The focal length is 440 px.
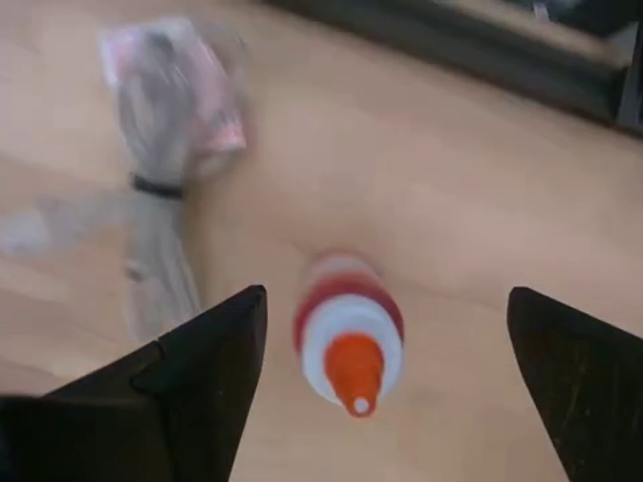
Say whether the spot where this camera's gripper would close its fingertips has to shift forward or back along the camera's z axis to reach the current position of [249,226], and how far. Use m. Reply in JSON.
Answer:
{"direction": "forward", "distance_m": 0.099}

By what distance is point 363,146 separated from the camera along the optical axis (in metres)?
0.202

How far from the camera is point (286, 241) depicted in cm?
20.8

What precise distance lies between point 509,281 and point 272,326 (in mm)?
118

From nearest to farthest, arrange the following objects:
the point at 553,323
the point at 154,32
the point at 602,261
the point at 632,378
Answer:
the point at 632,378 < the point at 553,323 < the point at 154,32 < the point at 602,261

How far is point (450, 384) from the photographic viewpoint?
213mm

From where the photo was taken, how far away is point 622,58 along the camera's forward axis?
0.189 m

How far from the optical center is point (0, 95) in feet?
0.672

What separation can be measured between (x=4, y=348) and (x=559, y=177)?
0.278 m

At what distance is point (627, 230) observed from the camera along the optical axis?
20.4 cm

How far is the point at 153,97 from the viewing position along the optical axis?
0.623 feet

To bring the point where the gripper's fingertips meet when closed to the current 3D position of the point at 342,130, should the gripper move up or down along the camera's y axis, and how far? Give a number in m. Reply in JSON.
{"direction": "up", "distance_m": 0.070}

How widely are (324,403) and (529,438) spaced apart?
10.8cm

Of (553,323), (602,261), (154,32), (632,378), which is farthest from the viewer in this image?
(602,261)

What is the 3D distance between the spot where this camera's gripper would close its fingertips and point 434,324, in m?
0.111

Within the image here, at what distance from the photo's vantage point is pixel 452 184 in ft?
0.667

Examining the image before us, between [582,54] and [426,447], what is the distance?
0.204m

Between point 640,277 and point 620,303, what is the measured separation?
16mm

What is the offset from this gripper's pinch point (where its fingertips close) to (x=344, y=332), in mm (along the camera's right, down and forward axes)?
(-12, 5, 6)

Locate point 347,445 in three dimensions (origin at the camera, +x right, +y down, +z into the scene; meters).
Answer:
(0.013, 0.103, 0.217)

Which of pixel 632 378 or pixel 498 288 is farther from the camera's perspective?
pixel 498 288

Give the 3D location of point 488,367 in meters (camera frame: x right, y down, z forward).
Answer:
(0.084, 0.064, 0.212)

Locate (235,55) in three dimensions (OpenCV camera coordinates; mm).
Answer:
(-38, -83, 196)

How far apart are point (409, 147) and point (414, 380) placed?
0.114 metres

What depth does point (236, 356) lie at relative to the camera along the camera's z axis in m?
0.087

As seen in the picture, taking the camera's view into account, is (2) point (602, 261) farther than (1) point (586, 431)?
Yes

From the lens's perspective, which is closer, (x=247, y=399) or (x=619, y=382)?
(x=619, y=382)
